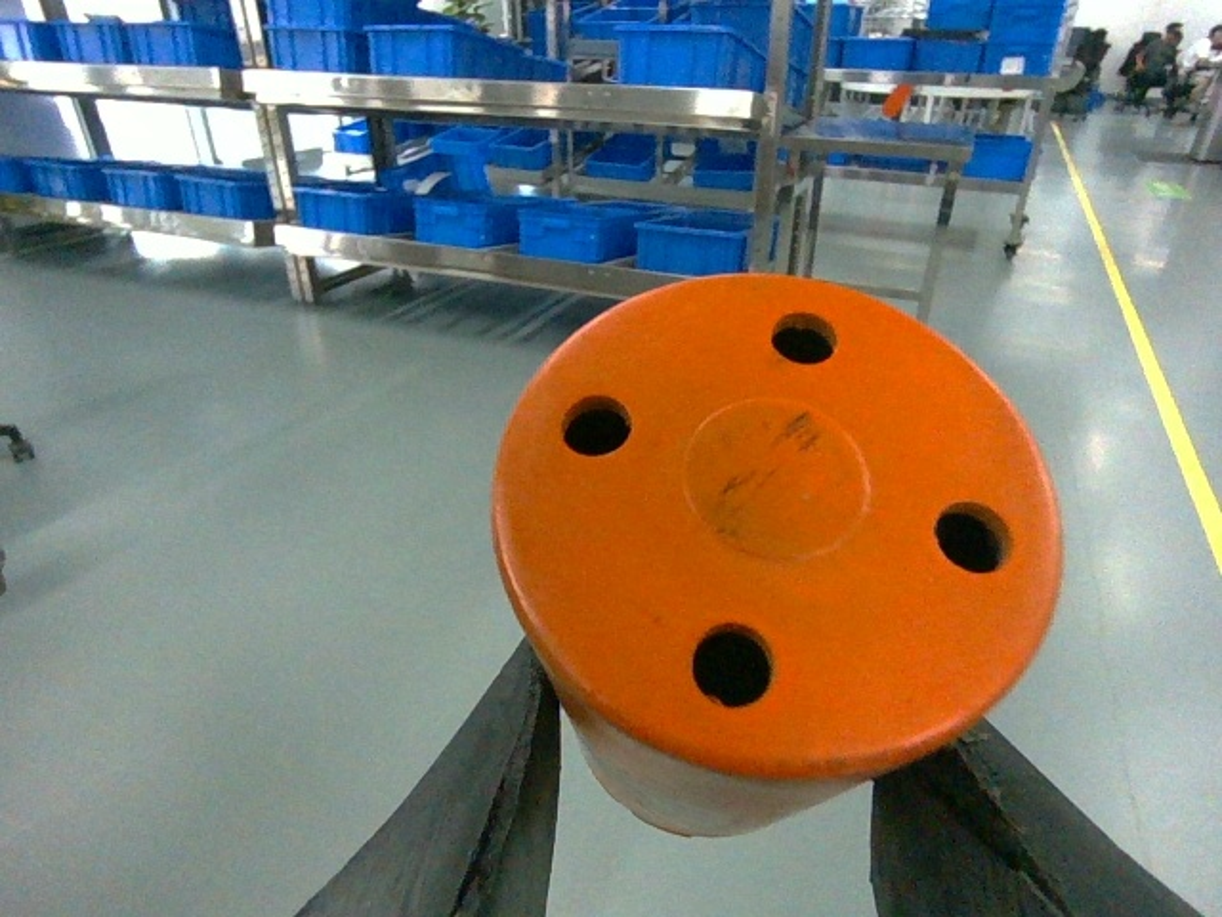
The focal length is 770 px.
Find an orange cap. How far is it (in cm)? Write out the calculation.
Pixel: (772, 543)
Edges: (495, 527), (1058, 527)
Size in pixels = 1058 − 495 = 563 px
Real size ≈ 4.8 cm
Distance from the camera = focal length × real size ÷ size in pixels = 770 × 4.8 ÷ 563 = 6.6 cm
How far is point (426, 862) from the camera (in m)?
0.064
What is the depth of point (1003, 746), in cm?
7.6
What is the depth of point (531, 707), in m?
0.080
